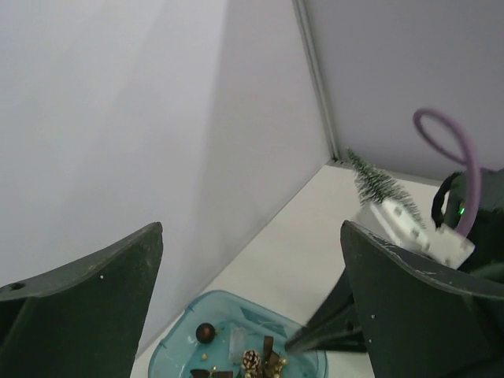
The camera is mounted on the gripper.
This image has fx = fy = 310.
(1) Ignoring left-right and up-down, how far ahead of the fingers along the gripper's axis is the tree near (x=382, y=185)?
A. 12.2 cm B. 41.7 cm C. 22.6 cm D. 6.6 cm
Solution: C.
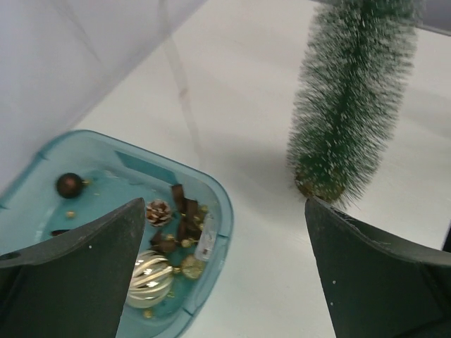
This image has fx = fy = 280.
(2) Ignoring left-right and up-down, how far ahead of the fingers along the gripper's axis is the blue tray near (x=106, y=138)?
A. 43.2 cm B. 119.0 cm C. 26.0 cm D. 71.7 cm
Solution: C.
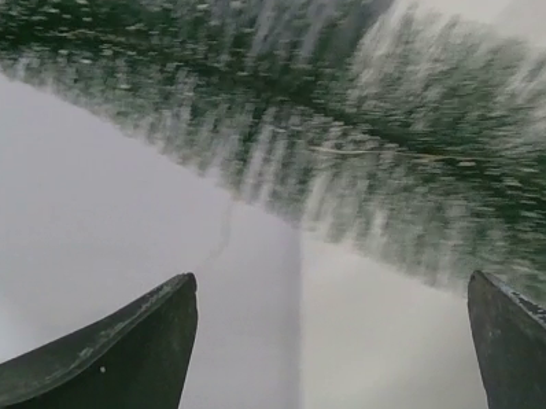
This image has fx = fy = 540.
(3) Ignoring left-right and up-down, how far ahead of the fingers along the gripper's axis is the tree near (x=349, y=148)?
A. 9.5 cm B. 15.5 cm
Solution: A.
